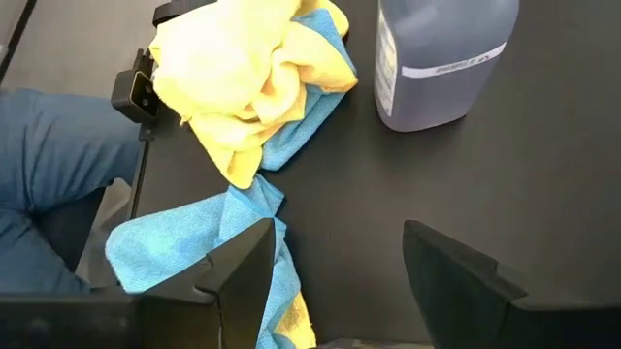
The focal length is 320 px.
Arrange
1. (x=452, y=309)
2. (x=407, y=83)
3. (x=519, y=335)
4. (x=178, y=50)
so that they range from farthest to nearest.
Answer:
(x=178, y=50) > (x=407, y=83) > (x=452, y=309) > (x=519, y=335)

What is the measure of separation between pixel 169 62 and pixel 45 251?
65.6 cm

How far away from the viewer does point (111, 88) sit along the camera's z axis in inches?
62.83

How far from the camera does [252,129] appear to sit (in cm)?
31.1

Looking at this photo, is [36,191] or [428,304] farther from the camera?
[36,191]

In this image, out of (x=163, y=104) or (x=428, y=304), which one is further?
(x=163, y=104)

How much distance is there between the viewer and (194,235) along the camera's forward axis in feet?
0.94

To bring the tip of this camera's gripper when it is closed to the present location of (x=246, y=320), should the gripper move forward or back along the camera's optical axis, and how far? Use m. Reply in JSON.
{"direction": "back", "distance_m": 0.035}

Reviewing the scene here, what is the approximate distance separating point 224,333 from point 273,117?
0.27 m

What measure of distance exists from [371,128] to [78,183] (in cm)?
71.8

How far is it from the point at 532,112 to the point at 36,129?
2.892 ft

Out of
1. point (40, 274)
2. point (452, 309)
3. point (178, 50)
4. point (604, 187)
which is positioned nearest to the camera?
point (452, 309)

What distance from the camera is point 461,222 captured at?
0.29m

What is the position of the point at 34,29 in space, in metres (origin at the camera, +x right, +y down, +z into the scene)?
(-1.654, -0.870, 1.857)

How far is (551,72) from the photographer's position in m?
0.32

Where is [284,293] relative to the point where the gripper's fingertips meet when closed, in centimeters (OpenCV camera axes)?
(-3.1, 6.8, 12.2)

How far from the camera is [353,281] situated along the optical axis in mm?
286

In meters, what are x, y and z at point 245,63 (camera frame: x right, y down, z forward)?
(-0.063, -0.107, 0.299)

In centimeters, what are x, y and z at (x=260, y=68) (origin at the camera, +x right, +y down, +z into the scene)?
(-5.0, -10.3, 30.0)

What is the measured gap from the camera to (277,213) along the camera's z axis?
0.32 m

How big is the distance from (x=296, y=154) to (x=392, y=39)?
154 millimetres

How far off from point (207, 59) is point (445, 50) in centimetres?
20.8

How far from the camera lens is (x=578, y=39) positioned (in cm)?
33.1

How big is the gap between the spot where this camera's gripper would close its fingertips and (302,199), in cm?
21.2

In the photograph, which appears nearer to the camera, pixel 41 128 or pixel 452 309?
pixel 452 309

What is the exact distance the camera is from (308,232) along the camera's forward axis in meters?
0.31

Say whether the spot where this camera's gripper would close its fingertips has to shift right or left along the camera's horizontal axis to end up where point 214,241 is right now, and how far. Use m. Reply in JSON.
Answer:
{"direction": "left", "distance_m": 0.097}
